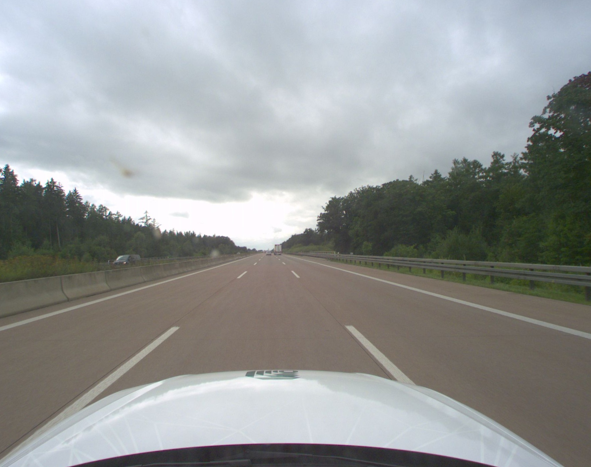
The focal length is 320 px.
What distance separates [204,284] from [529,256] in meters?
55.0

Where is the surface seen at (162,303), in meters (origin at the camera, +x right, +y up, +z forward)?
(-4.02, -2.07, 9.16)

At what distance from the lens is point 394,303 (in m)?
9.28

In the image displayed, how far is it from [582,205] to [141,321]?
4300 cm

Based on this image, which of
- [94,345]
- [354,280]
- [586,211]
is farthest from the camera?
[586,211]

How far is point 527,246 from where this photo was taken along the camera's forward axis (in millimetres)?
48189

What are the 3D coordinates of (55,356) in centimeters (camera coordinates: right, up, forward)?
(-362, -182, 443)

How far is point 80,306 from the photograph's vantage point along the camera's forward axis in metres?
8.67

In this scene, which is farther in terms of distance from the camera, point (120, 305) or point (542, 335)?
point (120, 305)

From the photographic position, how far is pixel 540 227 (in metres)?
48.0

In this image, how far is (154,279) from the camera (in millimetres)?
17038

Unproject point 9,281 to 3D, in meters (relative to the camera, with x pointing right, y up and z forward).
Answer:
(-7.68, -1.24, 7.86)

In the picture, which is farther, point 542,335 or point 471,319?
point 471,319

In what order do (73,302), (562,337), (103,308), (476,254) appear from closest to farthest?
1. (562,337)
2. (103,308)
3. (73,302)
4. (476,254)

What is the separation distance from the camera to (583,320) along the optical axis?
23.3 feet

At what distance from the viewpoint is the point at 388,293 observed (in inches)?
451

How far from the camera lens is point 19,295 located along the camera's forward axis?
7805 millimetres

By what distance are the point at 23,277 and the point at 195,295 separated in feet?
16.1

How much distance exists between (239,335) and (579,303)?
30.4ft

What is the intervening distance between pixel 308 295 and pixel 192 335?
5687 millimetres

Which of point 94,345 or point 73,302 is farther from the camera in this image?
point 73,302

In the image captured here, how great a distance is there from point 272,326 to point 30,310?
22.4 ft

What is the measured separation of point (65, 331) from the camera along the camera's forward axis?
5857 millimetres
